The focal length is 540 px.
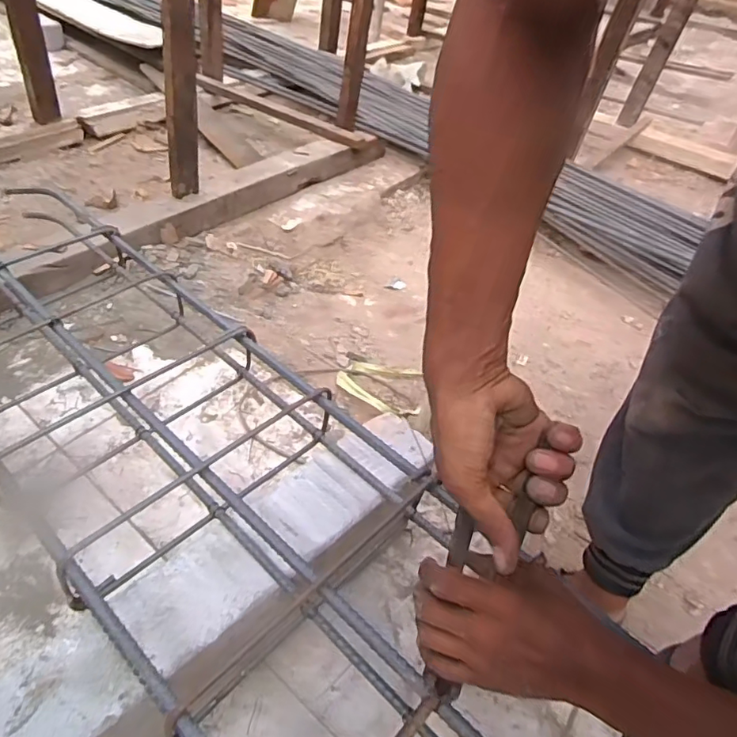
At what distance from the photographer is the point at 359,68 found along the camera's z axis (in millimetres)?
1612

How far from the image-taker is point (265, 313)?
4.128 feet

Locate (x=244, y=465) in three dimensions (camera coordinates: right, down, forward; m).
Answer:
(-0.211, 0.160, 0.868)

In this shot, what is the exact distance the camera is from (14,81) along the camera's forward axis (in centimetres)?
178.3

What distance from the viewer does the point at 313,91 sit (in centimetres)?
200.3

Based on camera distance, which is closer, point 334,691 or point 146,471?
point 334,691

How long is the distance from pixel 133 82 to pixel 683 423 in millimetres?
2122

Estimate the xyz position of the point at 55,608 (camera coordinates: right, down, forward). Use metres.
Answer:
(-0.414, 0.316, 0.657)

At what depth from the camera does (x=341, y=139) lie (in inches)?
65.28

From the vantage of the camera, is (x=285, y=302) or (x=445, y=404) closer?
(x=445, y=404)

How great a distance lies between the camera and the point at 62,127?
1.519m

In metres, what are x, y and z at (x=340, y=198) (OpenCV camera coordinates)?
(-0.094, -0.499, 1.572)

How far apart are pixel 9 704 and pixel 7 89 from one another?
2056mm

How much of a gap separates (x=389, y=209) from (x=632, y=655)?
4.705 feet

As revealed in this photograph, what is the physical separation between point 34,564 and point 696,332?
0.831 m

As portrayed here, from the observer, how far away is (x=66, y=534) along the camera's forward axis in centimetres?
72.5

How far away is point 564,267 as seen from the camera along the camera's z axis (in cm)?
156.6

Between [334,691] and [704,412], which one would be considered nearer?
[704,412]

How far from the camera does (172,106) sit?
1.147 m

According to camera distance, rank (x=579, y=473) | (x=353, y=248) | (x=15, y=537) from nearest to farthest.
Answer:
(x=15, y=537)
(x=579, y=473)
(x=353, y=248)

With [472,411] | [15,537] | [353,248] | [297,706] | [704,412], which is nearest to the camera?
[472,411]

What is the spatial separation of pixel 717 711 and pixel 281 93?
82.41 inches

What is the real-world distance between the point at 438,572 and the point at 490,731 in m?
0.405
